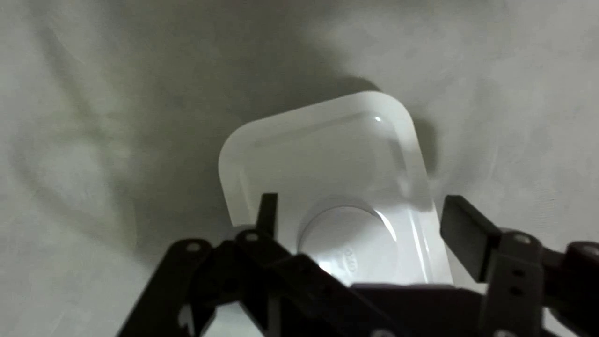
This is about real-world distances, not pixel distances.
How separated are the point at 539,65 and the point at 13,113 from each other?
31.8 centimetres

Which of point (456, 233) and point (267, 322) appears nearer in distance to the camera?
point (267, 322)

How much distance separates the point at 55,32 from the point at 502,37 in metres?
0.266

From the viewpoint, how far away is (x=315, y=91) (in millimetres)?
209

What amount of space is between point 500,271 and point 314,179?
0.130 metres

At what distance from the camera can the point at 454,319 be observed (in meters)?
0.085

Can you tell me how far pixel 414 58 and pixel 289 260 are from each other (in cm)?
16.6

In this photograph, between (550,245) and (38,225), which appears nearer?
(38,225)

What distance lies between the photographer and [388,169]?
215 millimetres

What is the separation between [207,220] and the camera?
21.0cm

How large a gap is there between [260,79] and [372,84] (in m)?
0.068

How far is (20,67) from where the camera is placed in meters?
0.194

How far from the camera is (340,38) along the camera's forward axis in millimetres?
208

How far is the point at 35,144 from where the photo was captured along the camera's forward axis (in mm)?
198

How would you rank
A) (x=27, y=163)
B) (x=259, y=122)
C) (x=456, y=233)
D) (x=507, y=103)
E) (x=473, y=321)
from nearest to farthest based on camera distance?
1. (x=473, y=321)
2. (x=456, y=233)
3. (x=259, y=122)
4. (x=27, y=163)
5. (x=507, y=103)

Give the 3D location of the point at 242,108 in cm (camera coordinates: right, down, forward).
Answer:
(-3.5, -3.7, 20.6)

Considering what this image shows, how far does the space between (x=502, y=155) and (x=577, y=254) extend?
12.5 cm

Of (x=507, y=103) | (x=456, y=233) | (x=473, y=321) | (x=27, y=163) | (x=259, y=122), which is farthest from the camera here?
(x=507, y=103)

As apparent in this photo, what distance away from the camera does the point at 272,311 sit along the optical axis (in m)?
0.099

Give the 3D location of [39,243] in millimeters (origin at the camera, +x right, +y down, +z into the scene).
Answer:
(-154, 43, 202)

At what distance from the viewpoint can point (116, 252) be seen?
20.7 cm

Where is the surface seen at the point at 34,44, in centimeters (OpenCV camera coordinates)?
(-15.0, -7.1, 19.4)
